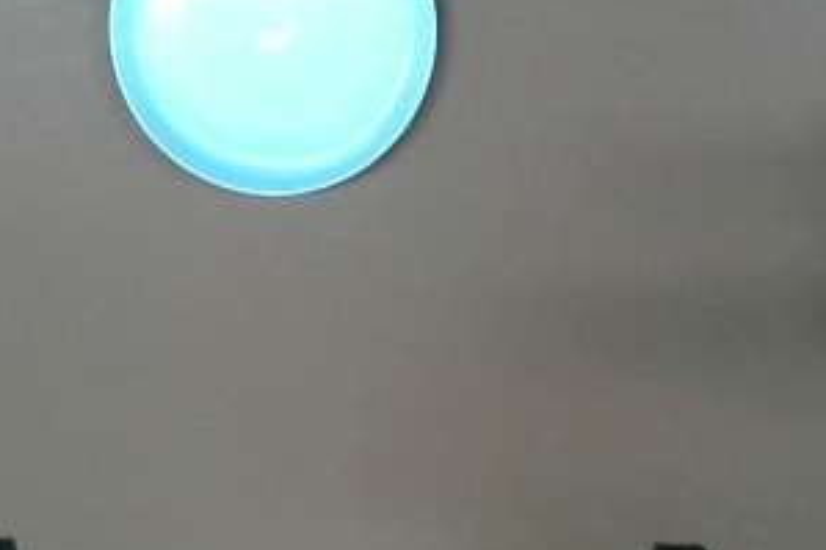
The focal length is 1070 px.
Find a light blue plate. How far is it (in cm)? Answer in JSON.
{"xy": [272, 6], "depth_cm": 60.9}
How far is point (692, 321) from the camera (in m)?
0.63
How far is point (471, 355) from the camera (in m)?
0.64
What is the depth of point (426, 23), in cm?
59.7
